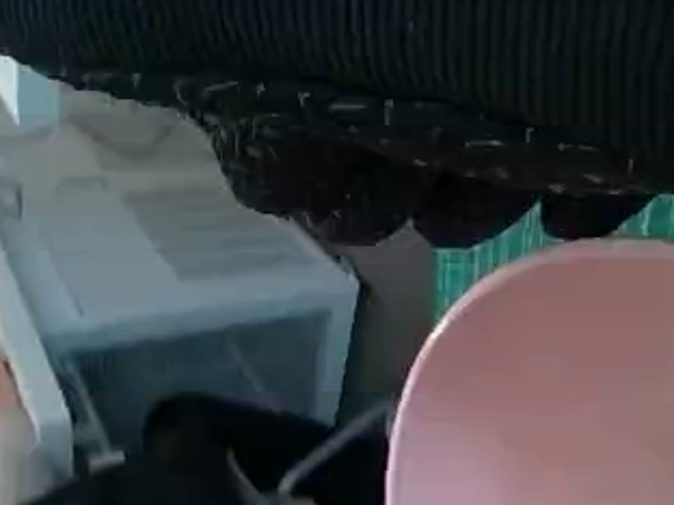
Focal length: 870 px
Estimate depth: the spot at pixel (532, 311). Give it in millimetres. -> roughly 121 mm
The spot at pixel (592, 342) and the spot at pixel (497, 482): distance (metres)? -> roughly 0.035 m
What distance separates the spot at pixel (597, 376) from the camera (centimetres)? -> roughly 13.1 cm
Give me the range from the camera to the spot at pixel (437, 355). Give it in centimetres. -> roughly 13.2 cm
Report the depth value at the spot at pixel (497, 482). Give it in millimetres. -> roughly 146 mm
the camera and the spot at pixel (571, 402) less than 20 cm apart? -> yes
